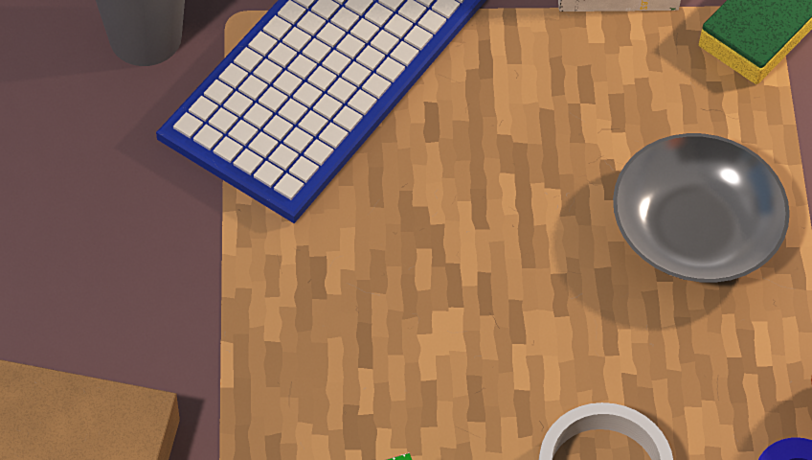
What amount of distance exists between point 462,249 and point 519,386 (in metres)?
0.12

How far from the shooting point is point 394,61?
1757 millimetres

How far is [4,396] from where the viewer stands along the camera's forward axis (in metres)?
1.57

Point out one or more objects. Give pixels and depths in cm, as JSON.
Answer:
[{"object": "bowl", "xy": [701, 207], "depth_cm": 170.9}]

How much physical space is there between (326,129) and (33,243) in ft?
0.78

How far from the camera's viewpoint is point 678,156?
1.72m

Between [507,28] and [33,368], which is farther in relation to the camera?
[507,28]

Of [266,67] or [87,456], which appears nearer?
[87,456]

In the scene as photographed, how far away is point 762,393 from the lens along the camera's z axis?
5.352 ft

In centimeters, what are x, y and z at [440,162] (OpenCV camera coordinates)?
(2.7, -5.2, 172.9)

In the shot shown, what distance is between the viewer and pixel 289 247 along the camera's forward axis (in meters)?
1.69

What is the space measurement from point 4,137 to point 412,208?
12.51 inches

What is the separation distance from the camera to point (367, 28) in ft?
5.82

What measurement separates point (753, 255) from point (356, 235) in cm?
29.5

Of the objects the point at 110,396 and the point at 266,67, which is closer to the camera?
the point at 110,396

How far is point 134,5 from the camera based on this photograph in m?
1.69

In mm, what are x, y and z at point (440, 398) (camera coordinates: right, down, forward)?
(25, 120, 1622)

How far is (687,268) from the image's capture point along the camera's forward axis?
5.499ft
